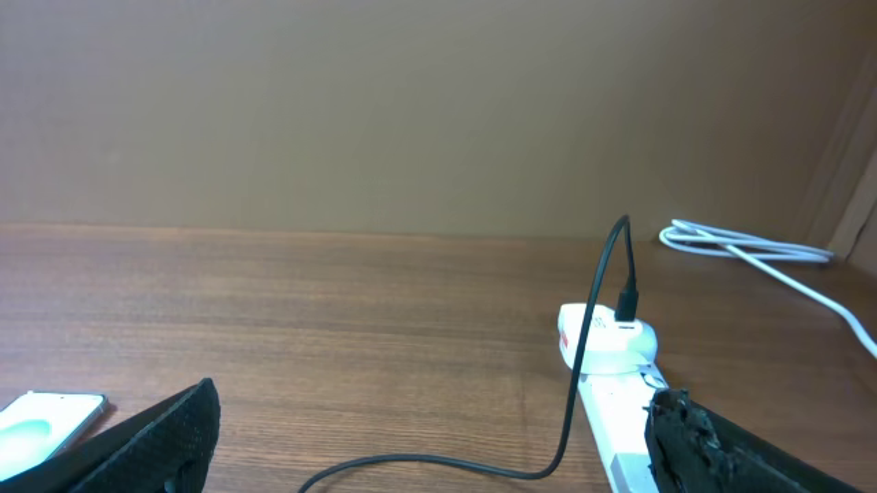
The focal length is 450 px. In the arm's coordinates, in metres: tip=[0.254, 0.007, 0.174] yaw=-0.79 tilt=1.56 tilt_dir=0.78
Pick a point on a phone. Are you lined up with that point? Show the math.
Phone: at (47, 418)
Going straight down, the gripper lands: below the picture
Offset right in the picture ≈ -0.275 m
Offset up in the picture ≈ 0.159 m
Picture right, in the arm's axes = (cos(yaw), sin(yaw)) = (cos(-0.79), sin(-0.79)) = (0.704, -0.710)
Picture up, in the arm's axes = (-sin(yaw), cos(yaw)) = (0.710, 0.704)
Move = offset right × picture right + offset up × picture up = -0.275 × (0.704, -0.710) + 0.159 × (0.710, 0.704) = (-0.081, 0.307) m
Target = tip + move = (0.254, 0.007) + (-0.081, 0.307) = (0.173, 0.314) m
Distance to move = √((-0.081)² + 0.307²) = 0.318 m
Lined up (within 0.02 m)? 0.318 ≥ 0.02, so no
